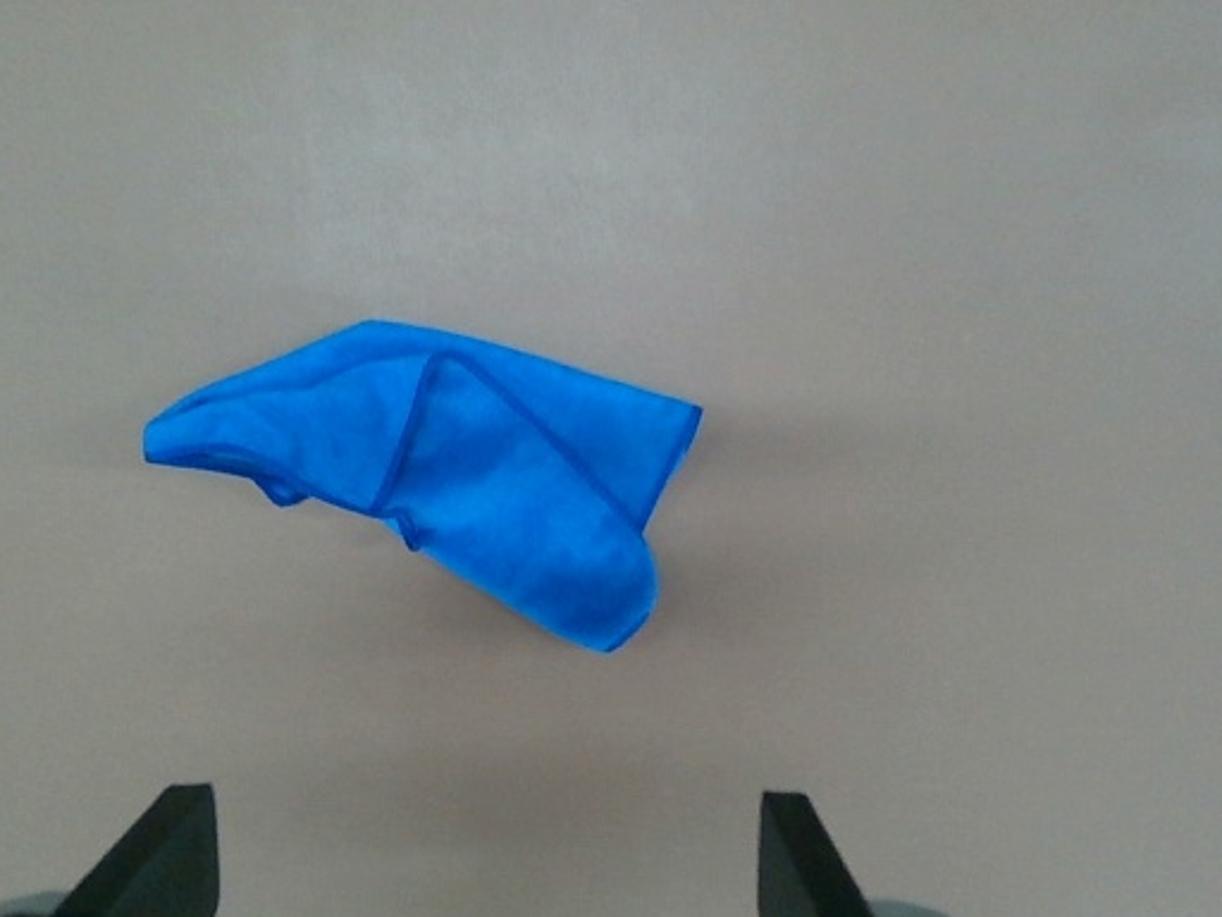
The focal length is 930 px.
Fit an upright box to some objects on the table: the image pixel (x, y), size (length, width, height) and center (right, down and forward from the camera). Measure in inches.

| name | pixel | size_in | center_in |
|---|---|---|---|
| blue cloth | [533, 481] | [10.5, 5.6, 2.3] | [-3.4, 0.0, 18.7] |

